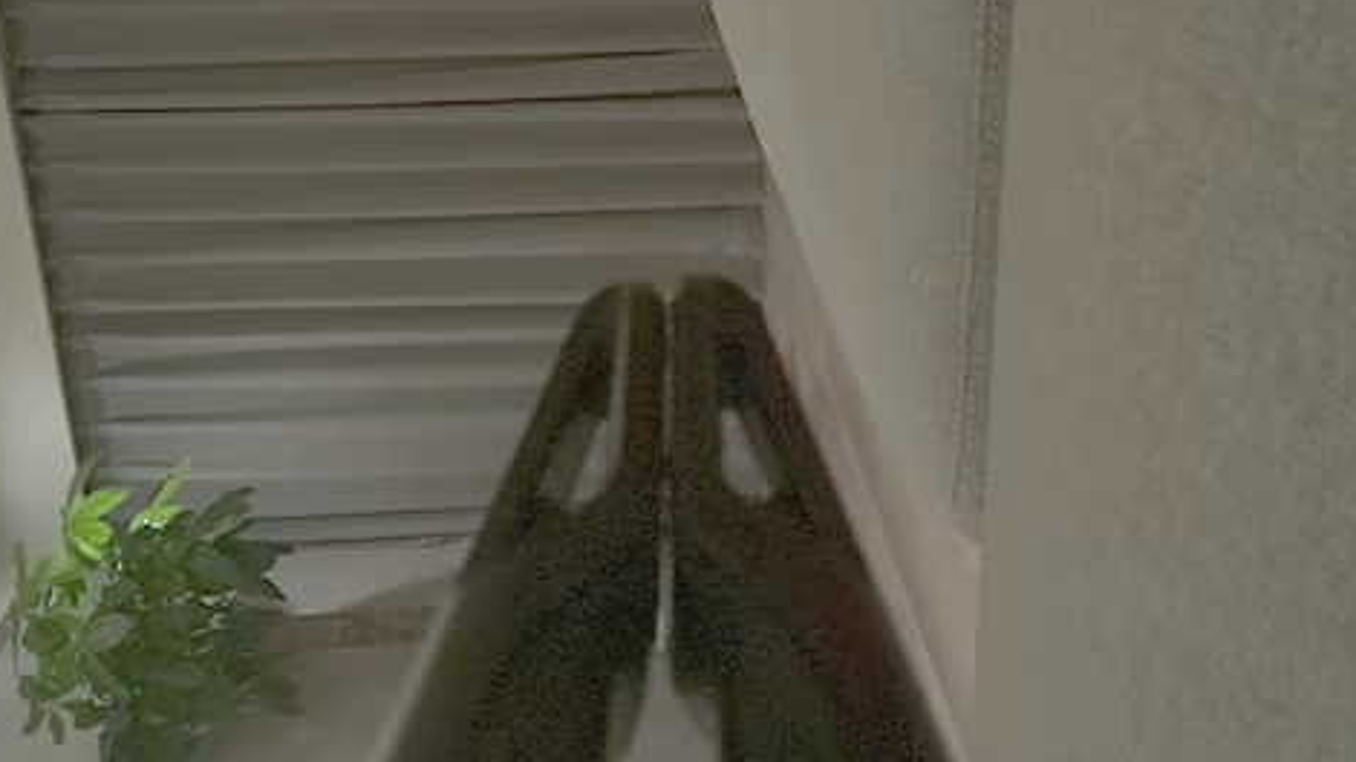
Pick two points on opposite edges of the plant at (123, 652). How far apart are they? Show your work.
Real size ≈ 59.1 cm
Endpoints: (18, 669), (269, 630)
Size in pixels = sqrt((269 - 18)^2 + (669 - 630)^2) = 254 px
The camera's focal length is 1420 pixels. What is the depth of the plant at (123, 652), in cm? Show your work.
Distance = focal length * real size / size in pixels = 1420 * 59.1 / 254 = 330.4 cm
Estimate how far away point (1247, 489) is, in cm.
23.3
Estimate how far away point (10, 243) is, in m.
3.935
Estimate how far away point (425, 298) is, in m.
4.109
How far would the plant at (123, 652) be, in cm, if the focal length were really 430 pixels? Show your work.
Distance = focal length * real size / size in pixels = 430 * 59.1 / 254 = 100.1 cm
